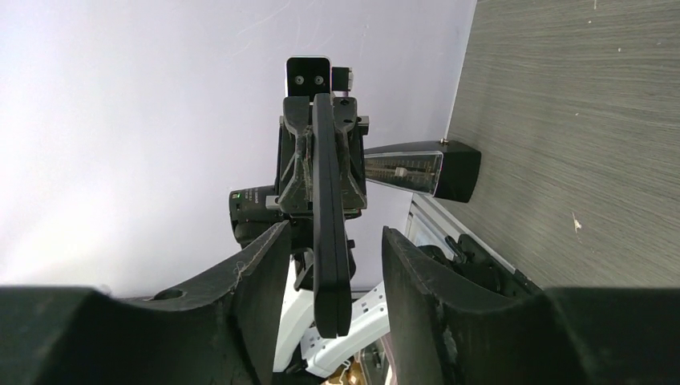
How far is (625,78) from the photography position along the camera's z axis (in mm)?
346

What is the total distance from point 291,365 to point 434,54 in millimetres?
611

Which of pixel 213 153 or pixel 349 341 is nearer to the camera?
pixel 349 341

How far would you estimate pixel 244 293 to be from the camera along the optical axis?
8.1 centimetres

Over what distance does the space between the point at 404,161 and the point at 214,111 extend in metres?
0.360

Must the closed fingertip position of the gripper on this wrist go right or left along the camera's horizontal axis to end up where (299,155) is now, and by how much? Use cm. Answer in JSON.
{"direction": "left", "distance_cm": 2.2}

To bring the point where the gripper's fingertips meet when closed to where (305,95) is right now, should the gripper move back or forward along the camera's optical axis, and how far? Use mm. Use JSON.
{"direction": "forward", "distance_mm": 174}

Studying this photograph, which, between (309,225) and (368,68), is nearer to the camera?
(309,225)

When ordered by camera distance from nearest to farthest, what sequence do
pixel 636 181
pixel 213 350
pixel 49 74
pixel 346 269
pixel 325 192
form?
pixel 213 350 < pixel 346 269 < pixel 325 192 < pixel 636 181 < pixel 49 74

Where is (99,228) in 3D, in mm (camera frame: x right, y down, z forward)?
(-481, 70, 681)

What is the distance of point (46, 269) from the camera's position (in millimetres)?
691

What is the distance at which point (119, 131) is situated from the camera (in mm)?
619

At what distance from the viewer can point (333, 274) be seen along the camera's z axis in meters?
0.116

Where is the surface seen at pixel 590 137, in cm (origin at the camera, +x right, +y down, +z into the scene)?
(27.6, -6.2, 38.1)

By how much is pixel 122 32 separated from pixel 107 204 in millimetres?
319

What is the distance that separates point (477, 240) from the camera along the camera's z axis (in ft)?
1.877

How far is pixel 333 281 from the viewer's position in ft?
0.377

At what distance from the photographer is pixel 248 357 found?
85mm

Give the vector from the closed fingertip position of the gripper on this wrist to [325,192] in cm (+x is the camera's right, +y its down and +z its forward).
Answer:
(-0.4, -1.7, 0.0)

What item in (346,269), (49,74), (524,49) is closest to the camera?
(346,269)

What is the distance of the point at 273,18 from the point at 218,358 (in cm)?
63.8

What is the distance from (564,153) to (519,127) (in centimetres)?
8.9

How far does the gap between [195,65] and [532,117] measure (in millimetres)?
545

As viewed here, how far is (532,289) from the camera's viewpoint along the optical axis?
1.486 ft

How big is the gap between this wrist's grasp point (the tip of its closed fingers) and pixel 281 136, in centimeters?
17.3

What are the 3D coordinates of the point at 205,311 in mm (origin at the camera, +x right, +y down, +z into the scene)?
(-23, 20, 58)

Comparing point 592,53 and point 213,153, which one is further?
point 213,153
